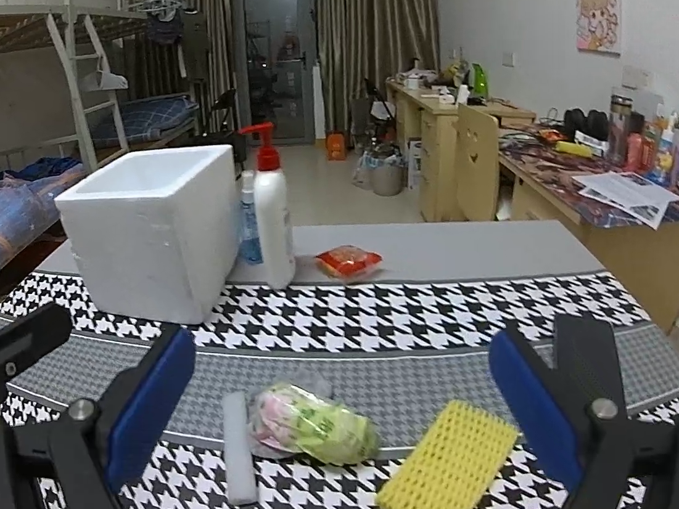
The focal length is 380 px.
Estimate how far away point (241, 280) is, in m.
0.481
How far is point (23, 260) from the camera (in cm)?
146.1
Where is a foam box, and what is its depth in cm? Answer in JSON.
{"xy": [150, 224], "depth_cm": 33.8}
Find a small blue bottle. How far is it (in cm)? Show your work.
Pixel: (249, 249)
Endpoints: (242, 173), (251, 263)
Size in the image = √((251 - 242)² + (263 - 173)²) = 90 px
True size ≈ 12.6 cm
Distance = focal length · true size / size in the image = 380 · 12.6 / 90 = 53.2 cm
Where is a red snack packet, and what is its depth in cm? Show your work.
Pixel: (348, 264)
Endpoints: (319, 254), (373, 272)
Size in the image = √((373 - 319)² + (272 - 254)²) = 57 px
True size ≈ 7.6 cm
Distance = focal length · true size / size in the image = 380 · 7.6 / 57 = 50.7 cm
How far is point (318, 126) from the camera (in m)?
3.936
